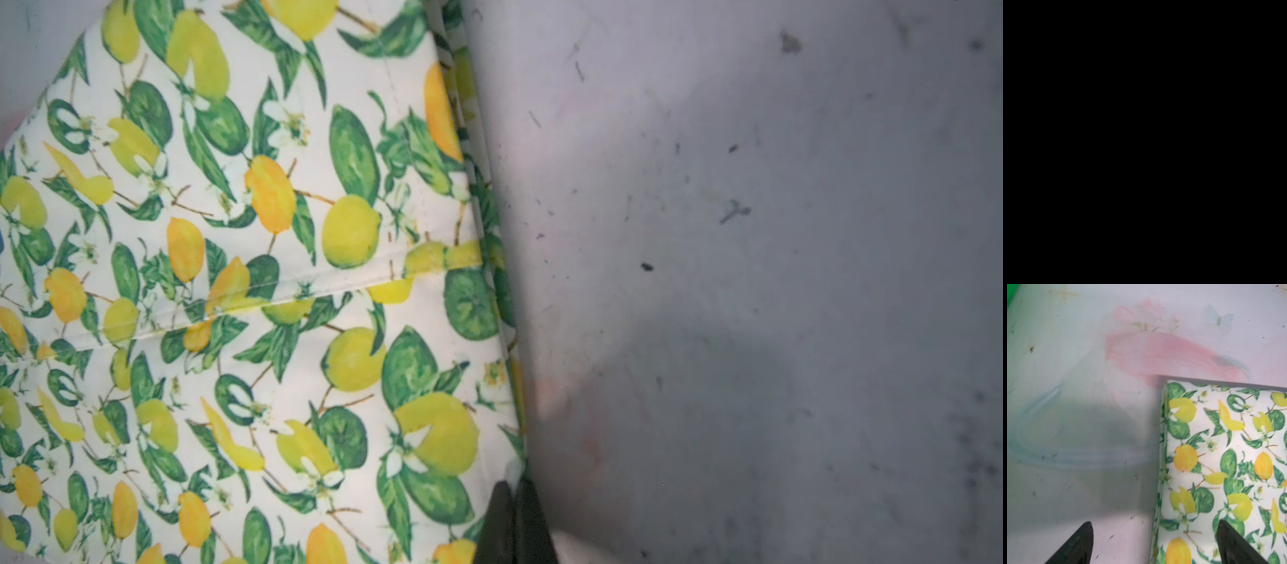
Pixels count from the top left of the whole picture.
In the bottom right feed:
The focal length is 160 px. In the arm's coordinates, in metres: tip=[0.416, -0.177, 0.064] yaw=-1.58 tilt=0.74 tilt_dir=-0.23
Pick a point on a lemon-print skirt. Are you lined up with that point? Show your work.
Lemon-print skirt: pixel (1274, 465)
Going straight down, the gripper lands at: (1140, 510)
Error right in the picture: about 0.129 m
Error up in the picture: about 0.038 m
Picture right, in the arm's axes = (cos(yaw), sin(yaw)) = (cos(-1.58), sin(-1.58)) = (-0.009, -1.000)
Picture up, in the arm's axes = (-sin(yaw), cos(yaw)) = (1.000, -0.009)
Move = error right * picture right + error up * picture up = 0.129 * (-0.009, -1.000) + 0.038 * (1.000, -0.009) = (0.037, -0.129) m
Target = tip + move = (0.416, -0.177) + (0.037, -0.129) = (0.453, -0.306) m
Length of the move = sqrt(0.037^2 + (-0.129)^2) = 0.134 m
Lined up (within 0.02 m)? 0.134 >= 0.02, so no
